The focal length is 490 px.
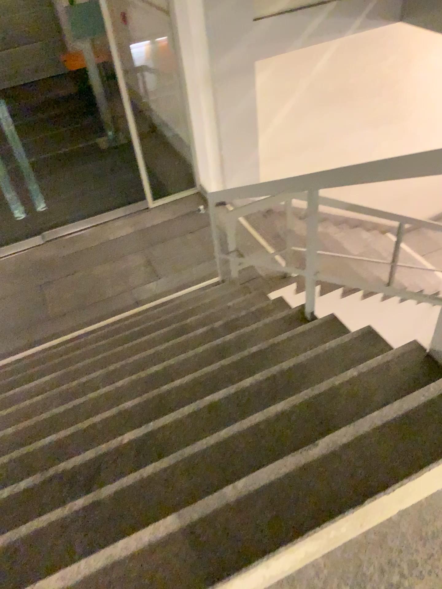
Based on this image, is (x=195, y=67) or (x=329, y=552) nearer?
(x=329, y=552)

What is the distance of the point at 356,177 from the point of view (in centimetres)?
187

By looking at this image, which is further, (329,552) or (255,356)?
(255,356)

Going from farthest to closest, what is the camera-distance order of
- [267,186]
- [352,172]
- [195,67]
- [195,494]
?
[195,67], [267,186], [352,172], [195,494]

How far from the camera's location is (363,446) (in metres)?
1.57

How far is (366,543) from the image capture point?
1202mm

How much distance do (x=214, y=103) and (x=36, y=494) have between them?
4.11 metres

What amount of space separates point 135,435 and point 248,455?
0.57m

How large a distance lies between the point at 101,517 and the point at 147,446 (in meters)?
0.39

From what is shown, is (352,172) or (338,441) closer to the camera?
(338,441)

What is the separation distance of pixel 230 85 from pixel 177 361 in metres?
3.22

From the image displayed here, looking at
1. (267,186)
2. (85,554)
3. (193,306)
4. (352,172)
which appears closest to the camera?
(85,554)

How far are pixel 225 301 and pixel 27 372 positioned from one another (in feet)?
5.02

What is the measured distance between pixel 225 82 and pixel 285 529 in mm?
4395

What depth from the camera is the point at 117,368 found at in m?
3.00

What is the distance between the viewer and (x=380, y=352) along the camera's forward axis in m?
2.20

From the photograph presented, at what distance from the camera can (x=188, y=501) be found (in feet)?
5.42

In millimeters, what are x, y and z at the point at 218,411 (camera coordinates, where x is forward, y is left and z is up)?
(2090, 5, -528)

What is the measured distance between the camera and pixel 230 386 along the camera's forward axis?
2281mm

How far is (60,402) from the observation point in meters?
2.74

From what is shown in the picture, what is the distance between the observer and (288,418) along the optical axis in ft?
6.16

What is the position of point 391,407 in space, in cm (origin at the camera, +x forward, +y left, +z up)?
(166, -58, -40)

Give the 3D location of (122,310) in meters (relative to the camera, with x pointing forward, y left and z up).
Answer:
(4.38, 0.88, -0.20)
